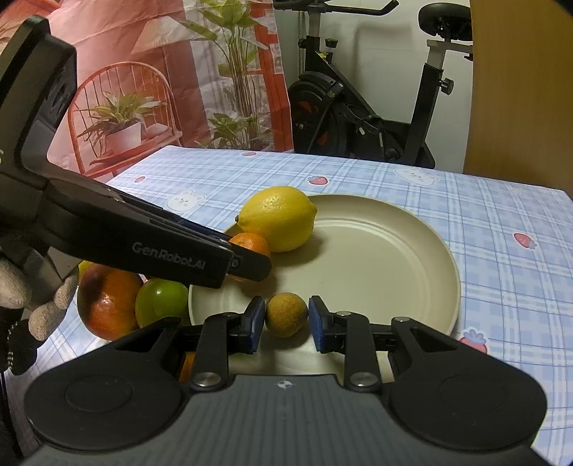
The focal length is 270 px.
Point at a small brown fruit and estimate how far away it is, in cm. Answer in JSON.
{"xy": [287, 314], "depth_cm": 13.9}
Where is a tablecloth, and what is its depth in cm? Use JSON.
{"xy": [501, 233], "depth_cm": 21.0}
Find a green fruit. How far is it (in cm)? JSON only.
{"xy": [161, 301], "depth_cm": 16.3}
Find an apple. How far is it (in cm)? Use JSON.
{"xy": [107, 301], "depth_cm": 15.7}
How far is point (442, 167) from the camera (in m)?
1.011
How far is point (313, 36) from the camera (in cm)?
90.5
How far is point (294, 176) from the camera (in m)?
0.357
